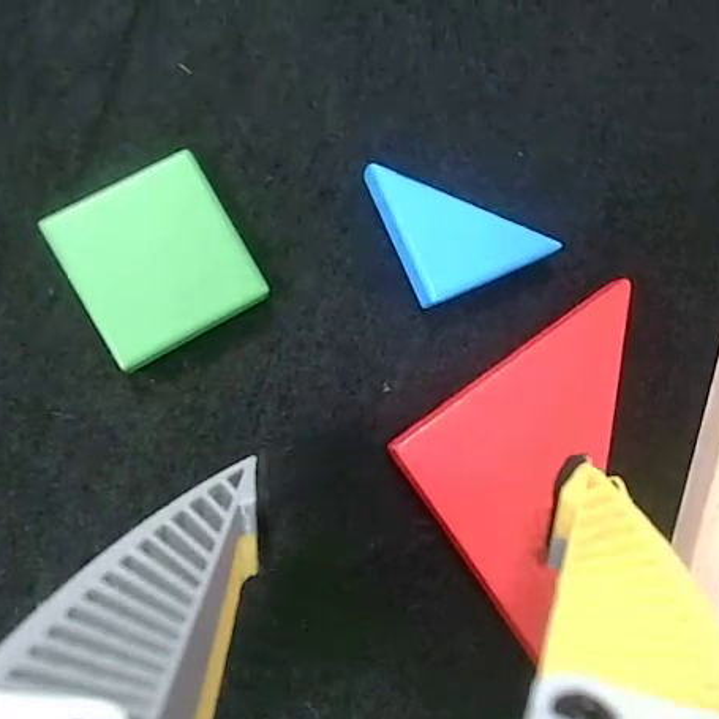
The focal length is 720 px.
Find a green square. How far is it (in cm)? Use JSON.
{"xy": [152, 258], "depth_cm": 14.8}
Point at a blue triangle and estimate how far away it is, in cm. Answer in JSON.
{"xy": [460, 240], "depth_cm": 15.9}
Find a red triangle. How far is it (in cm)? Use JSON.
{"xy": [517, 459], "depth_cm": 15.5}
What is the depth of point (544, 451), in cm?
15.6
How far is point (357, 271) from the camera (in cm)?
16.4
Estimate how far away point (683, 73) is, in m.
0.179
